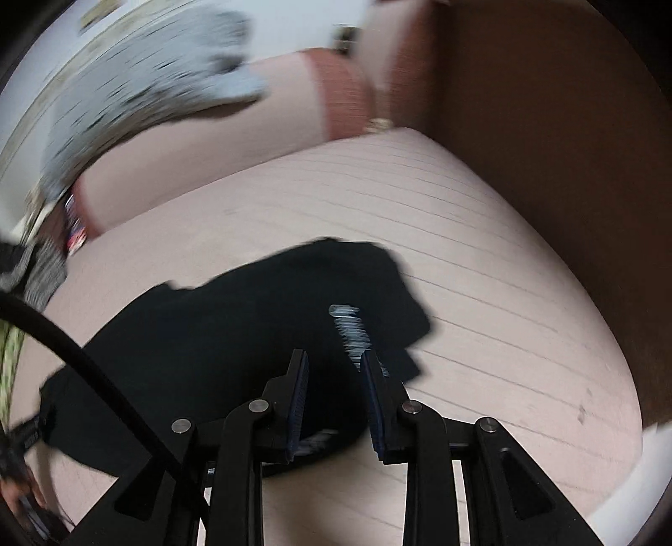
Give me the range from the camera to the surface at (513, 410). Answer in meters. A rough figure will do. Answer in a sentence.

The range from the camera to the surface at (513, 410) is 0.16 m.

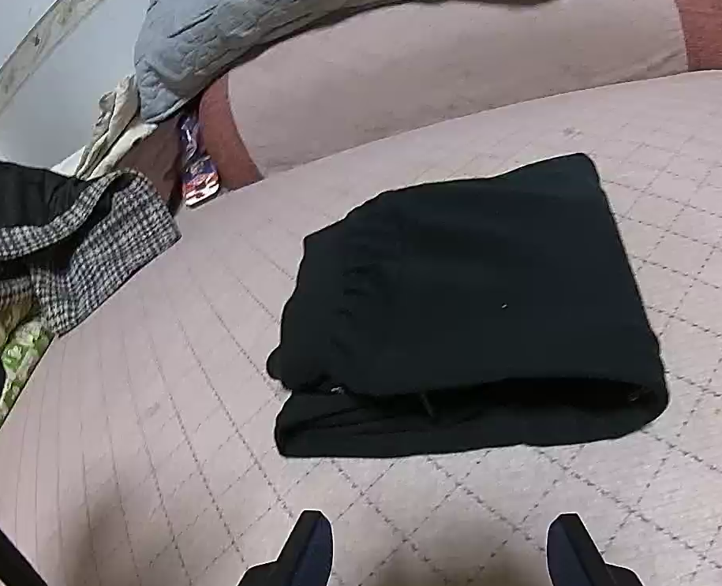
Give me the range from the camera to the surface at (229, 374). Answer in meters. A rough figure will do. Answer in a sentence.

The range from the camera to the surface at (229, 374) is 0.34 m.

